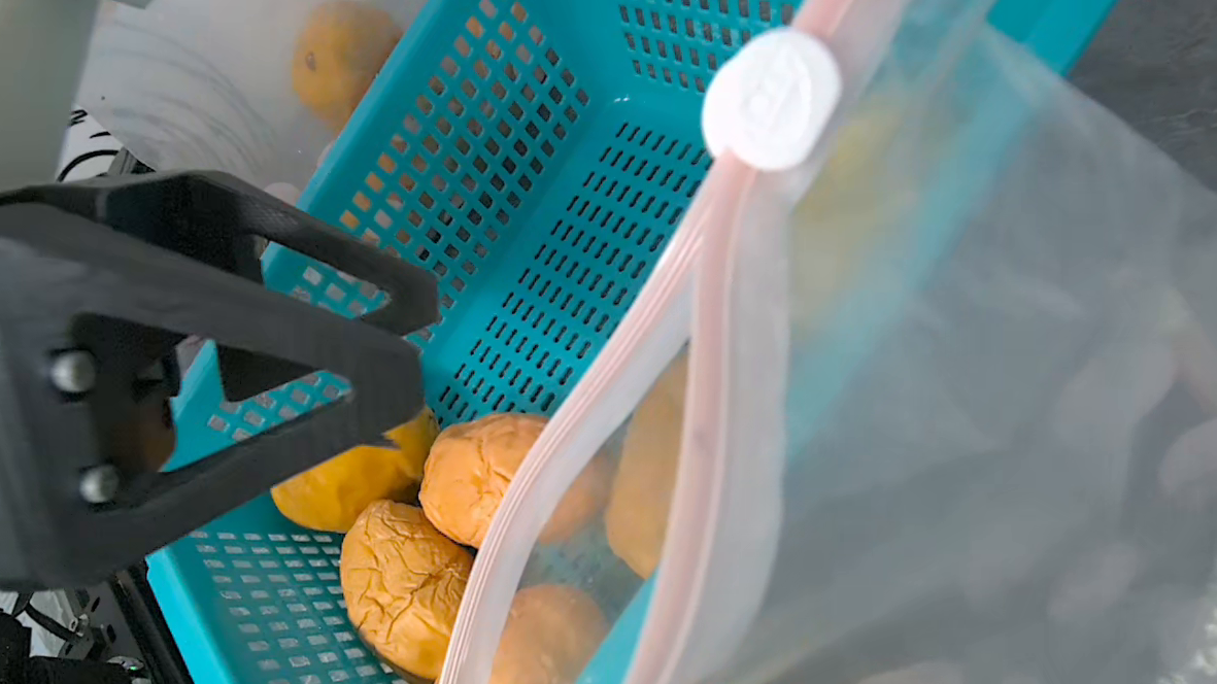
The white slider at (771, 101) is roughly 0.6 in across.
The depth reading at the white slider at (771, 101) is 3.4 in.
